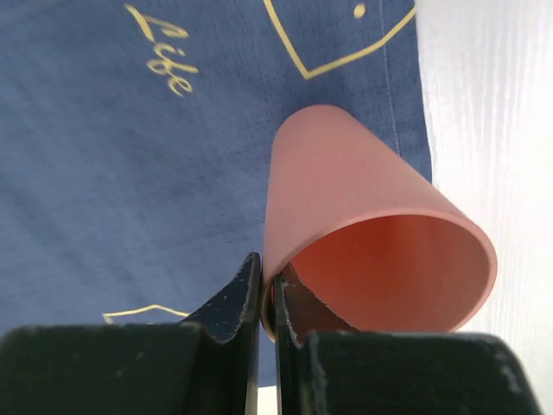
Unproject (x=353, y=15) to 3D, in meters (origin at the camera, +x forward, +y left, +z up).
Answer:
(0.198, -0.046, 0.115)

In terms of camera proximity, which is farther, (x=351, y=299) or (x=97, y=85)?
(x=97, y=85)

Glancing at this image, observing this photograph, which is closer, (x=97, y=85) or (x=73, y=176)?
(x=97, y=85)

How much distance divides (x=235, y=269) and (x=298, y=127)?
151 mm

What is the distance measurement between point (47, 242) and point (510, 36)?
1.254ft

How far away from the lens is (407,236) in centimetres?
18.1

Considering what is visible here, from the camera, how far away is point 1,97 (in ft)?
0.769

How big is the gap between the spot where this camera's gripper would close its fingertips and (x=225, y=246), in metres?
0.147

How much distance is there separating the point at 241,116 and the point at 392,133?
105 millimetres

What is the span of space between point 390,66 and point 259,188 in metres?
0.123

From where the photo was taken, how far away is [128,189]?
0.267m

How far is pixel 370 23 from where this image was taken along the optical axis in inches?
7.86

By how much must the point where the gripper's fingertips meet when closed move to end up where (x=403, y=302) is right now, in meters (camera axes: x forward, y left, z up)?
(0.012, -0.064, -0.024)

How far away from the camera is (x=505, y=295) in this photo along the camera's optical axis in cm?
30.3

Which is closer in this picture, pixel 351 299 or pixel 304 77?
pixel 351 299

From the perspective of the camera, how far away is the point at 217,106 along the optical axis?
23.1cm

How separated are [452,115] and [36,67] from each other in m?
0.280

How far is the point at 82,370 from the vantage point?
31 mm

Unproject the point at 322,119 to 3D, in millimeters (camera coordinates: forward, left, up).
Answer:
(198, -27, 53)

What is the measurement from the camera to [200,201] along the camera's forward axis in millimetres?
269

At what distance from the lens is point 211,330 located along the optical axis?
0.070m

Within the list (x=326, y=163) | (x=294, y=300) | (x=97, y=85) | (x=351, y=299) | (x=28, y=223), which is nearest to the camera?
(x=294, y=300)

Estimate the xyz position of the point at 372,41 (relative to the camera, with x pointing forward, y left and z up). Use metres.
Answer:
(0.205, -0.059, 0.103)

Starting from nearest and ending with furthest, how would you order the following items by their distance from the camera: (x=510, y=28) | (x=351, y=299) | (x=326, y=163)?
(x=326, y=163)
(x=351, y=299)
(x=510, y=28)

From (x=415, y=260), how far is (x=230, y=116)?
15.0 cm

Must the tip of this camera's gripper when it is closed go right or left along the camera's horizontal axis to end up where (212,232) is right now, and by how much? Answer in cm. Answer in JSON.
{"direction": "left", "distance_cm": 5.0}

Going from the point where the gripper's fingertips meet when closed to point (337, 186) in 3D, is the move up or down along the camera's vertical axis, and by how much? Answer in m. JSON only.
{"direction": "up", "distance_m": 0.029}
